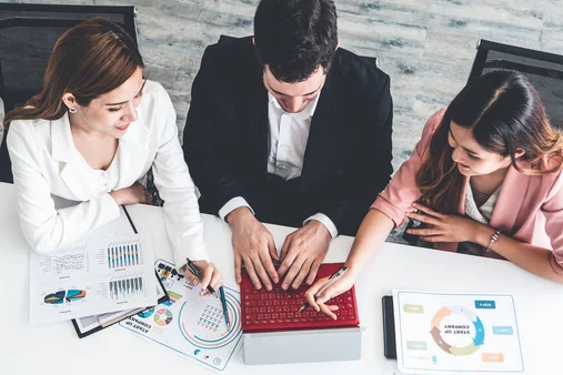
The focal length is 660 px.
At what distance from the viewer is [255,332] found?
1.50 meters

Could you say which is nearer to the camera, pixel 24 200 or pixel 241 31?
pixel 24 200

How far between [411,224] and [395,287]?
1.81ft

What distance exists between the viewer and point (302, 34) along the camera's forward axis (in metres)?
1.53

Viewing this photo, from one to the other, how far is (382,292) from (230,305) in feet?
1.26

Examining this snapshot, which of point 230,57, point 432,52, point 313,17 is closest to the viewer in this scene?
point 313,17

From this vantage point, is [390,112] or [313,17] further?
[390,112]

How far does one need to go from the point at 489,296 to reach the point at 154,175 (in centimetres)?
97

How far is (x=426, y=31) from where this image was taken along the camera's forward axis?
3329mm

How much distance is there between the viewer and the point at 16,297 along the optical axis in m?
1.63

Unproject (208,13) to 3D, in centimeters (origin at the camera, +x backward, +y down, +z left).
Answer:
(-339, -89, 38)

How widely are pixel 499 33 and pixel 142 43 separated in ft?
5.85

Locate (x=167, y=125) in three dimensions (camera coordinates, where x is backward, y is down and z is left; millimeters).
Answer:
(-1862, -174, 322)

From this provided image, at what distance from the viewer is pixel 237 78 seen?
1.88 metres

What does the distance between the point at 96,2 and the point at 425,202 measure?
7.53ft

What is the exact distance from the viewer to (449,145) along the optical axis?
1707mm

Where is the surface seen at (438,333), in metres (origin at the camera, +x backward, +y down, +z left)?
(-1.60, 0.35, -0.38)

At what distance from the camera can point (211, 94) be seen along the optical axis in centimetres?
192

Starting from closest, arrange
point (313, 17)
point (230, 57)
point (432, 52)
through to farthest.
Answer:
1. point (313, 17)
2. point (230, 57)
3. point (432, 52)

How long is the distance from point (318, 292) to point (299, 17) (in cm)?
65

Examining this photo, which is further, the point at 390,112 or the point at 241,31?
the point at 241,31

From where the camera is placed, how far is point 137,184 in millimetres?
1967

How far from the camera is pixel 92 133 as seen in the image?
1.81m
